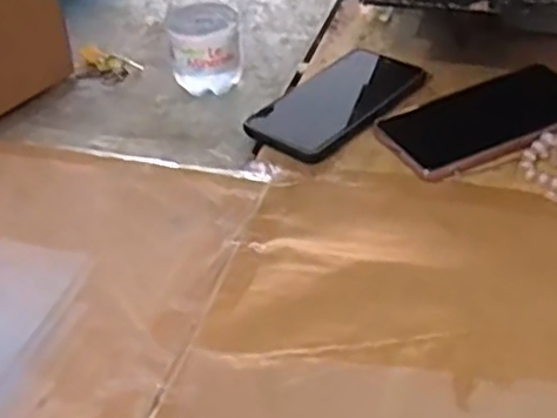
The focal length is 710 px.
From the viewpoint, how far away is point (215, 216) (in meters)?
0.48

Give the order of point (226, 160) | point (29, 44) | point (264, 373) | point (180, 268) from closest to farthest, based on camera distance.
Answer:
1. point (264, 373)
2. point (180, 268)
3. point (226, 160)
4. point (29, 44)

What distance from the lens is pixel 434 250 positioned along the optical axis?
45.4 centimetres

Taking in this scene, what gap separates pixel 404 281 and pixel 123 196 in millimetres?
210

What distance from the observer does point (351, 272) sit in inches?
17.38

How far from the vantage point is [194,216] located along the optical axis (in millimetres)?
489

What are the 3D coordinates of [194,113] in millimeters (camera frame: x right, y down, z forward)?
(-72, -82, 601)

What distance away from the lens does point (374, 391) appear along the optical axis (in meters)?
0.38

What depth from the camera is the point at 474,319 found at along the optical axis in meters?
0.41

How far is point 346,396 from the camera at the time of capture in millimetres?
375

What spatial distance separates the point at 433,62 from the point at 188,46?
21.9 cm

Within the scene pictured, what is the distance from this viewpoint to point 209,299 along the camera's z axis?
431 millimetres

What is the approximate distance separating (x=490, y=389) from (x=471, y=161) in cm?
19.4

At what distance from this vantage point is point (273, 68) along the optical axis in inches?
25.81

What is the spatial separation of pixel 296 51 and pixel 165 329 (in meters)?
0.35

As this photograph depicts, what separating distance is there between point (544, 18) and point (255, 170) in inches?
12.54

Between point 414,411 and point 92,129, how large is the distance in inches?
14.42

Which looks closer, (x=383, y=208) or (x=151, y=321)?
(x=151, y=321)

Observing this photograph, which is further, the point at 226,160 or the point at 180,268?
the point at 226,160

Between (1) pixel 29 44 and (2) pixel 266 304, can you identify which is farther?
(1) pixel 29 44

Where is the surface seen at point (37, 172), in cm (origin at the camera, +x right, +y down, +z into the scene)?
(-18.3, -2.8, 53.4)

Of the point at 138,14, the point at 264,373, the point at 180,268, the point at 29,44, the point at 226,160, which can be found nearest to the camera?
the point at 264,373

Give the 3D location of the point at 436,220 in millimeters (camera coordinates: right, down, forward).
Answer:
(104, 7, 475)
